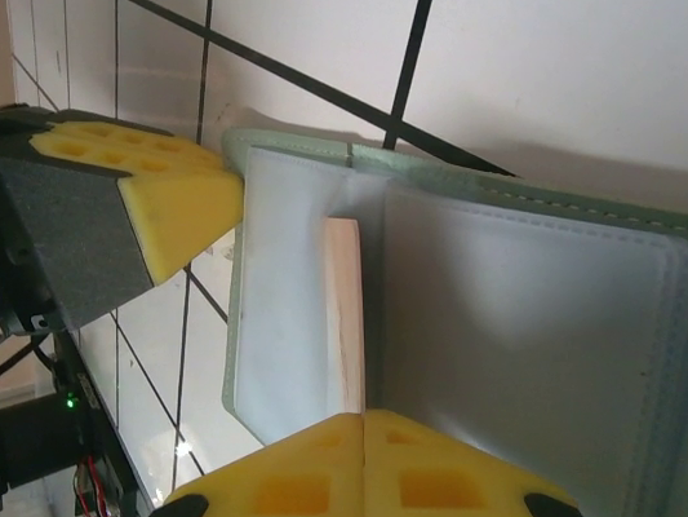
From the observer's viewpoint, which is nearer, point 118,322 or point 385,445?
point 385,445

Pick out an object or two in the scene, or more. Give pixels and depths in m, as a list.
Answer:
- card holder [547,323]: 0.087 m

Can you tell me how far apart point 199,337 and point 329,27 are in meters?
0.152

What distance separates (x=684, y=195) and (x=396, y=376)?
0.070 meters

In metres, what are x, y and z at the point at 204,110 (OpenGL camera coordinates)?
(-0.052, 0.055, -0.190)

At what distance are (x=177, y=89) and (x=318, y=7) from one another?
0.319 ft

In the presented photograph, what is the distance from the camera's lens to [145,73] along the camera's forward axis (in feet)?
0.759

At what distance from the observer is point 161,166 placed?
15.7cm

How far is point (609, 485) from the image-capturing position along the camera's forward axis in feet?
0.272

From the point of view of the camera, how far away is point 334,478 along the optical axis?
0.068 metres

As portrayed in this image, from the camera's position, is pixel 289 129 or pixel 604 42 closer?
pixel 604 42

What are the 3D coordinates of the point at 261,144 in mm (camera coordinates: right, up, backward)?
(-26, 35, -158)

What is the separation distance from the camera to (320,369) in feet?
0.463

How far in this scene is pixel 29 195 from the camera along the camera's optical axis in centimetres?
14.0

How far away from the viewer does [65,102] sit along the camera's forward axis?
0.355m

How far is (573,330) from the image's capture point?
8.3 centimetres

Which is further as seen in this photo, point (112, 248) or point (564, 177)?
point (112, 248)

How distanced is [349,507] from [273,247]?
10.0 centimetres
